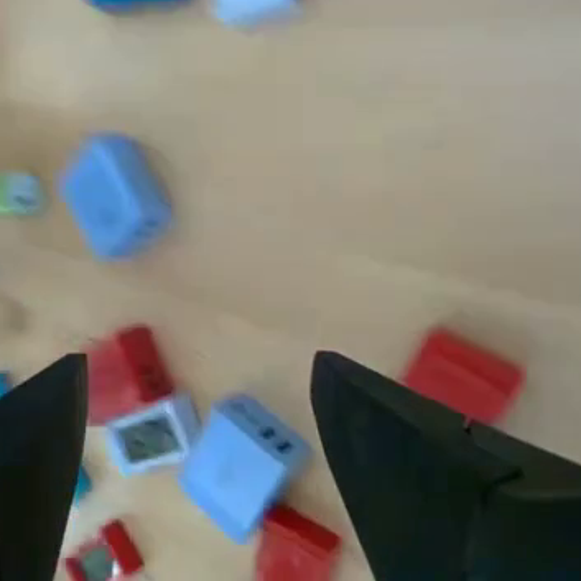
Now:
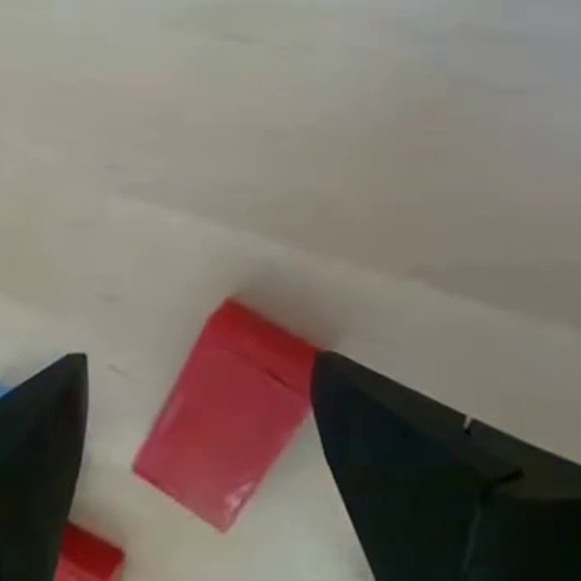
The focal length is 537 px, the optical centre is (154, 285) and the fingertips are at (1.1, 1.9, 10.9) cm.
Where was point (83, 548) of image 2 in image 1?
[308, 530]
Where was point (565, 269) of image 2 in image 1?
out of view
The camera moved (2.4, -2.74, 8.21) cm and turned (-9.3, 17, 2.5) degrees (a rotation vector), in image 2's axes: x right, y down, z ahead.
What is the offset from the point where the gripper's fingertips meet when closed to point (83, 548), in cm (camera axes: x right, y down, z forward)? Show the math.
Same point in image 1: (308, 530)
Lens distortion: small
Without the rotation = (308, 530) rotated by (9.3, -17, -2.5) degrees = (148, 421)
Parallax in y = 421 - 548 = -127 px
Pixels from centre = 421 - 285 = 136 px
Depth = (focal length · move down - pixels from centre · move ahead) / parallax = (537 · (-2.74) - 136 · 8.21) / (-127) = (-1471.38 - 1116.56) / (-127) = -2587.94 / (-127) = 20.4 cm
Right of the camera = (x - centre x) · depth / focal length = (83 - 154) · 20.4 / 537 = -2.7 cm
Down from the camera = (y - centre y) · depth / focal length = (548 - 285) · 20.4 / 537 = 10.0 cm
Offset = (right, down, depth) - fingertips = (-2.7, 10.0, 20.4) - (1.1, 1.9, 10.9) = (-3.8, 8.1, 9.5) cm
Between the fingers? no
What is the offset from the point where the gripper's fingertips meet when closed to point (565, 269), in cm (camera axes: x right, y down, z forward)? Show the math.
Same point in image 1: out of view, so can't triangulate
Estimated depth ≈ 11.9 cm
Right of the camera = (x - centre x) · depth / focal length = (565 - 154) · 11.9 / 537 = 9.1 cm
Down from the camera = (y - centre y) · depth / focal length = (269 - 285) · 11.9 / 537 = -0.4 cm
Offset = (right, down, depth) - fingertips = (9.1, -0.4, 11.9) - (1.1, 1.9, 10.9) = (8.0, -2.3, 1.0) cm
Between the fingers? no
